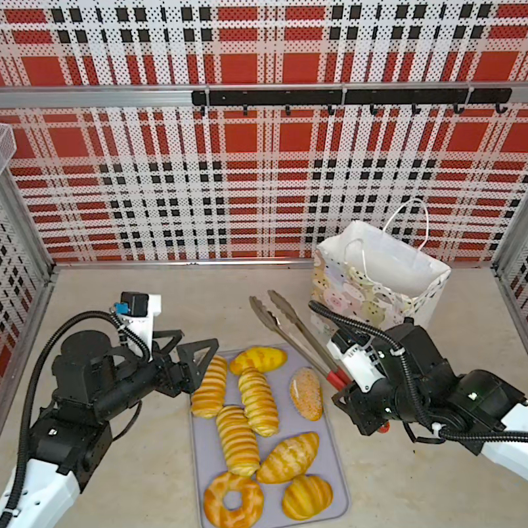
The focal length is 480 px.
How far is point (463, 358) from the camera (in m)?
1.06
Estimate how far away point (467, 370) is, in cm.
103.7
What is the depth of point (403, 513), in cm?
84.9
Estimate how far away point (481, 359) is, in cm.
105.9
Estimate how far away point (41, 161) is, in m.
1.04
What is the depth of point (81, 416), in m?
0.57
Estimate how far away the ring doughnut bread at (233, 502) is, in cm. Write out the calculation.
Actual span: about 10.5 cm
Edge pixels: (203, 502), (263, 502)
Apparent span = 263 - 203 = 60 px
Distance from the camera = focal length * actual span / apparent span = 480 * 10.5 / 60 = 84.0 cm
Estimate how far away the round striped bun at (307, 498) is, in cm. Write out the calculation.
Actual span: about 8.1 cm
Edge pixels: (296, 520), (318, 476)
Apparent span = sqrt((318 - 296)^2 + (520 - 476)^2) = 49 px
Distance from the camera = focal length * actual span / apparent span = 480 * 8.1 / 49 = 79.3 cm
